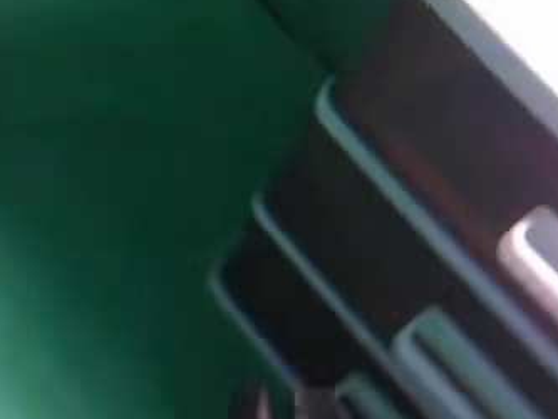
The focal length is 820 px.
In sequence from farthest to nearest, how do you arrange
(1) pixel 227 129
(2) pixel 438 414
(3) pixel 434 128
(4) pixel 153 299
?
(1) pixel 227 129 > (4) pixel 153 299 > (2) pixel 438 414 > (3) pixel 434 128

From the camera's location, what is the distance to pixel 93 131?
590mm

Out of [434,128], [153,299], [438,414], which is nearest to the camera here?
[434,128]

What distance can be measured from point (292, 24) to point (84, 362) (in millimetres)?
368

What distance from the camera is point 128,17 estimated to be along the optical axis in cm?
66.6

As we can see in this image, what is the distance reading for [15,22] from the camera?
24.56 inches

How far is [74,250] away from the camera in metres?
0.530

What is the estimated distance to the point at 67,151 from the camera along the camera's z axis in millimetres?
573

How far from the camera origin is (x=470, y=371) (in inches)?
15.60

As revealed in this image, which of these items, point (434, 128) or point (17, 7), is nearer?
point (434, 128)

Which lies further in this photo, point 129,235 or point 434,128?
point 129,235

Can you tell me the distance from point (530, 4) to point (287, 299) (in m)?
0.225

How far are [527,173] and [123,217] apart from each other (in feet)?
0.981

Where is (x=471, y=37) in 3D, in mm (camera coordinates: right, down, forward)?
(79, -71, 337)

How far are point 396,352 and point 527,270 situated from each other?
3.90 inches

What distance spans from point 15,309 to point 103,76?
0.678ft

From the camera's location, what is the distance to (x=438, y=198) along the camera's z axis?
0.384 meters

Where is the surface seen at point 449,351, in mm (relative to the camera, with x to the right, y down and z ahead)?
(83, 69, 400)

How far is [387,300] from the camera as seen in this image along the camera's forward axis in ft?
1.420

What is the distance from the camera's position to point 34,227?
0.530 metres

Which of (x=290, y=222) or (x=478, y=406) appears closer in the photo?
(x=478, y=406)

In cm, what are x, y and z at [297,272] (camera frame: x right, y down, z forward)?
(1.1, 3.6, 47.5)

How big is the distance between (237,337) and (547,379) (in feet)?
0.706
